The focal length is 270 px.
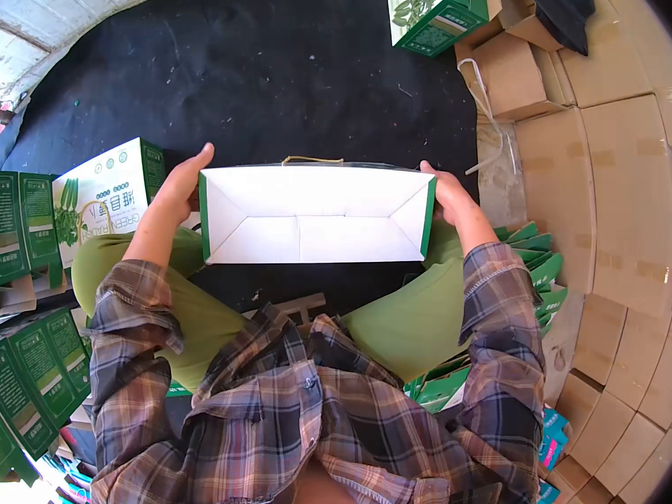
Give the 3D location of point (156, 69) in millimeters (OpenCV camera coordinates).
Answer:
(-522, -556, 544)

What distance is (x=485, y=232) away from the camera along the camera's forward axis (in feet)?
1.089

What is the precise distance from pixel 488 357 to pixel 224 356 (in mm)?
359

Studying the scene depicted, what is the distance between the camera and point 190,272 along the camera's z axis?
575 millimetres

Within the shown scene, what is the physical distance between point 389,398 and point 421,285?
20.6 cm

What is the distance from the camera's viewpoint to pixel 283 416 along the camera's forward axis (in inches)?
8.59

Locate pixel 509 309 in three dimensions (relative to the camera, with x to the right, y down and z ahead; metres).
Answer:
(0.196, 0.064, 0.254)

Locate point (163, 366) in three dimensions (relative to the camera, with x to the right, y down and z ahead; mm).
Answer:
(-191, 131, 241)

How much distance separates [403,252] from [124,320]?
15.45 inches

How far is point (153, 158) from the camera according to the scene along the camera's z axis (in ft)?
1.759

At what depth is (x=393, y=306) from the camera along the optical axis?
431 millimetres

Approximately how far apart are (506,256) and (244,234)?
0.357 metres

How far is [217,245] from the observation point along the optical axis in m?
0.370

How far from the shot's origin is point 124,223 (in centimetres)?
49.2

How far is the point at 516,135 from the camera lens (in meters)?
0.783

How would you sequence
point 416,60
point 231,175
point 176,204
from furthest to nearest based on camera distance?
1. point 416,60
2. point 231,175
3. point 176,204

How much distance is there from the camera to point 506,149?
2.534 feet

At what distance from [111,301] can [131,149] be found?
465 millimetres

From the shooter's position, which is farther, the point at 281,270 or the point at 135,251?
the point at 281,270

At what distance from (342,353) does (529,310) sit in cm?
26.0

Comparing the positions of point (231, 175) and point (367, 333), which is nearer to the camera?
point (231, 175)

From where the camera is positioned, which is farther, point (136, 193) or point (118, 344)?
point (136, 193)

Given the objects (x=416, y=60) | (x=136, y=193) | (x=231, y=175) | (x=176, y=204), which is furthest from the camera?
(x=416, y=60)
